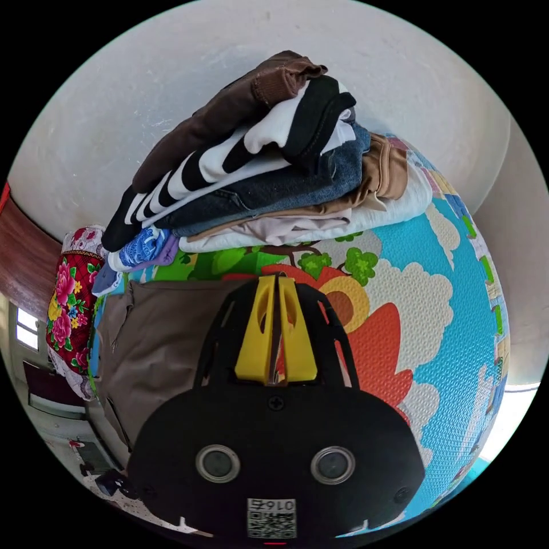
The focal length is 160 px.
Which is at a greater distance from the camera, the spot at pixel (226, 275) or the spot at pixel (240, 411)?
The spot at pixel (226, 275)

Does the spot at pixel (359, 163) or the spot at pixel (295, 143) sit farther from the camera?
The spot at pixel (359, 163)

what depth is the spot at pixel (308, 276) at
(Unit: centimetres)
About 26.4 cm

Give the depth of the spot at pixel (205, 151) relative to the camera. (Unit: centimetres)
About 14.3 cm

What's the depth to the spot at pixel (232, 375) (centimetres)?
About 5.9 cm

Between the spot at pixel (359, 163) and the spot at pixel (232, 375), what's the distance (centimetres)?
About 24.8 cm

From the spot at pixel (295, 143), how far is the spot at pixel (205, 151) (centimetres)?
About 11.7 cm

